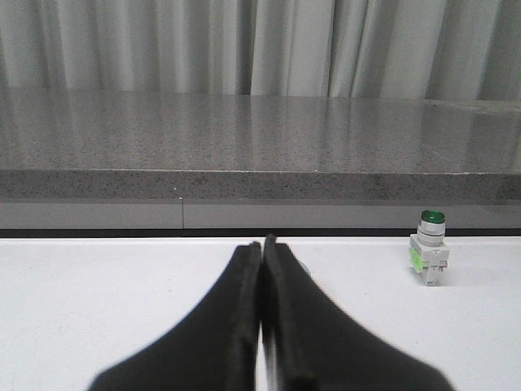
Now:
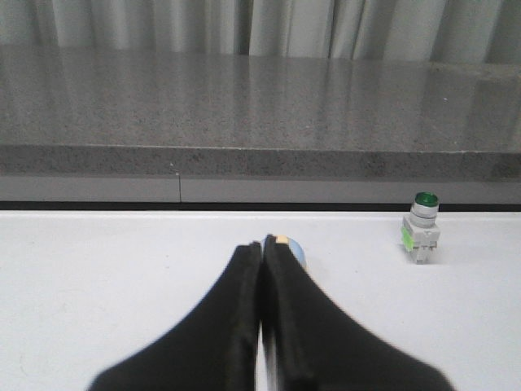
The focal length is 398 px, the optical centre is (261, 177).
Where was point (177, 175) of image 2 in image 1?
[181, 200]
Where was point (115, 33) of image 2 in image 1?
[121, 76]
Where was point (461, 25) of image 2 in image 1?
[455, 66]
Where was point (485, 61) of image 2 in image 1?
[480, 98]
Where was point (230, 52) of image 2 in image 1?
[232, 93]
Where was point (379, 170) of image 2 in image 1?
[383, 193]
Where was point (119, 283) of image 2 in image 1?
[119, 306]
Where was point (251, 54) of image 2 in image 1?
[253, 94]
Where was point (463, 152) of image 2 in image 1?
[466, 174]
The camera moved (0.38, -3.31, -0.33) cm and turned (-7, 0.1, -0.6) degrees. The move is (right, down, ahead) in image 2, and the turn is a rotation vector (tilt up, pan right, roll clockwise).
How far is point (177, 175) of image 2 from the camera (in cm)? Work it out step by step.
Same point in image 1: (181, 200)
Lens distortion: small
Corrected for the turn = (181, 200) rotated by (7, -0.1, 0.6) degrees = (180, 150)
Parallax in y = 150 − 175 = -25 px
Pixels from centre = 150 − 177 = -27 px
Depth = (focal length × move down − pixels from centre × move ahead) / parallax = (398 × (-3.31) − (-27) × (-0.33)) / (-25) = (-1317.38 − 8.91) / (-25) = -1326.29 / (-25) = 53.1 cm
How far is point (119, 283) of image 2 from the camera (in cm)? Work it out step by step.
Same point in image 1: (119, 306)
Lens distortion: small
Corrected for the turn = (119, 306) rotated by (7, -0.1, 0.6) degrees = (122, 253)
Parallax in y = 253 − 283 = -30 px
Pixels from centre = 253 − 177 = 76 px
Depth = (focal length × move down − pixels from centre × move ahead) / parallax = (398 × (-3.31) − 76 × (-0.33)) / (-30) = (-1317.38 − (-25.08)) / (-30) = -1292.3 / (-30) = 43.1 cm
